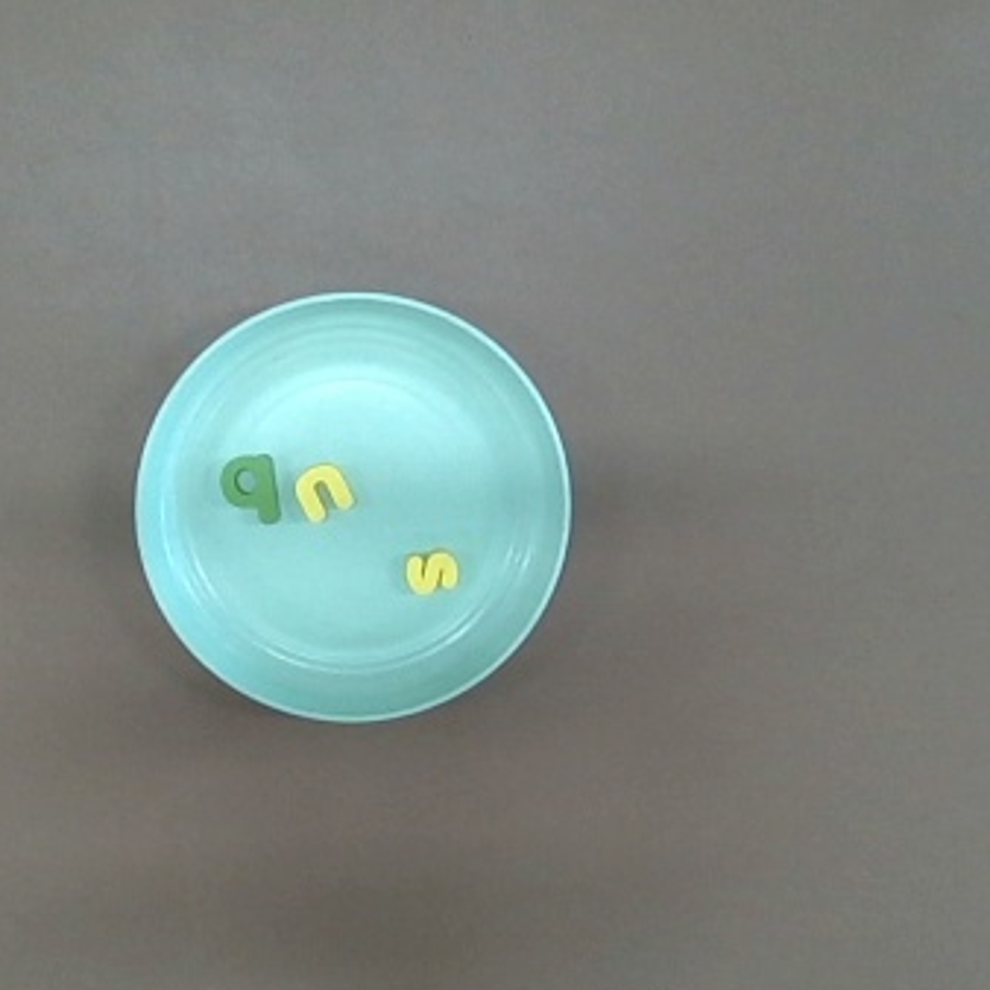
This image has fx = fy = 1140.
the blue plate near x=352, y=493 measured width = 19.8 cm
